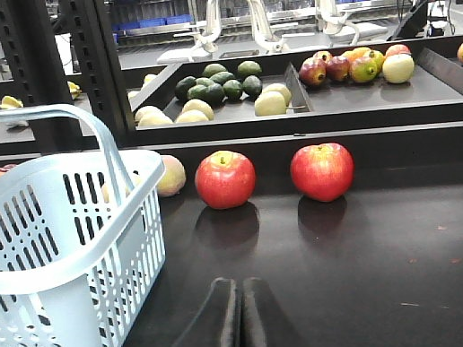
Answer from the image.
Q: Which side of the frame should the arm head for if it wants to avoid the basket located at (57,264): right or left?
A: Right
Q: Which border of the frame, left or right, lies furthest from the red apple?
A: Left
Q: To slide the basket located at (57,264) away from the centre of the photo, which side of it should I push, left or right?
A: Right
